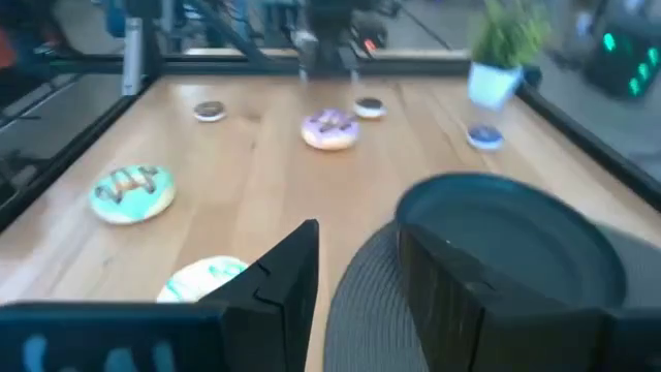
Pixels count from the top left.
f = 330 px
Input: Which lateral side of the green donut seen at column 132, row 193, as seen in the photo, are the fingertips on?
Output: Right
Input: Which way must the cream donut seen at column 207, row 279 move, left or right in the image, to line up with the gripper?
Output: Right
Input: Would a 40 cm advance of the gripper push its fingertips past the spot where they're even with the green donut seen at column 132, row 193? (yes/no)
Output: Yes
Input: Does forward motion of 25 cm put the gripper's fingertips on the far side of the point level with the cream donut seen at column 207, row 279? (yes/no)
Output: Yes
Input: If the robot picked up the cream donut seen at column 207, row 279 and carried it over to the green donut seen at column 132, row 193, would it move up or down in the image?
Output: Up
